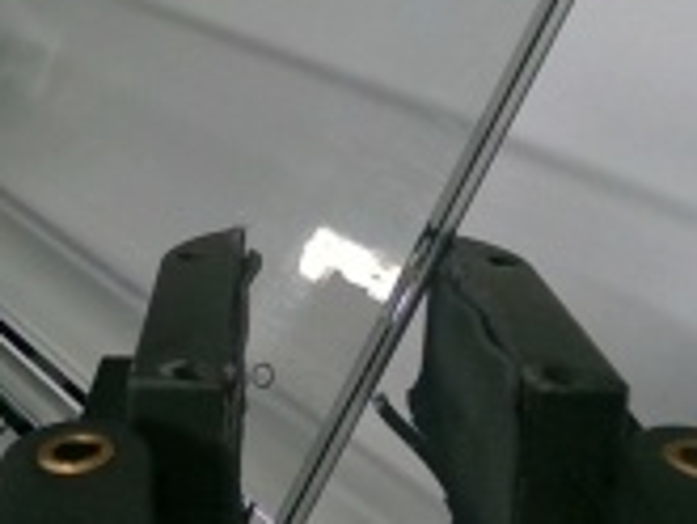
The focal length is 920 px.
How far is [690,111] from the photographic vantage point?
0.171m

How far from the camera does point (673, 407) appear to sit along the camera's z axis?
143 millimetres

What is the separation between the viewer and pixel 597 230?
0.537ft

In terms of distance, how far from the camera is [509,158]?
0.178m

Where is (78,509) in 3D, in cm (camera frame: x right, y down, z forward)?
(-1.9, 1.7, 6.3)

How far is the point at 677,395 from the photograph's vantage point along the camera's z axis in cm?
14.4

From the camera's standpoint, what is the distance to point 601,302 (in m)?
0.156

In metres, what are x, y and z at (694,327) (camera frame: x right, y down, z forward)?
(0.053, 0.010, 0.149)

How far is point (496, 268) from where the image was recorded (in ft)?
0.310

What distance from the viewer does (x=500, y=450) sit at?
7.6 centimetres

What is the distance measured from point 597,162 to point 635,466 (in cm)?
10.8

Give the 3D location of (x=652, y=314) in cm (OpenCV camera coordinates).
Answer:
(4.8, 0.8, 15.2)

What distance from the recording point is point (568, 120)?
7.01 inches
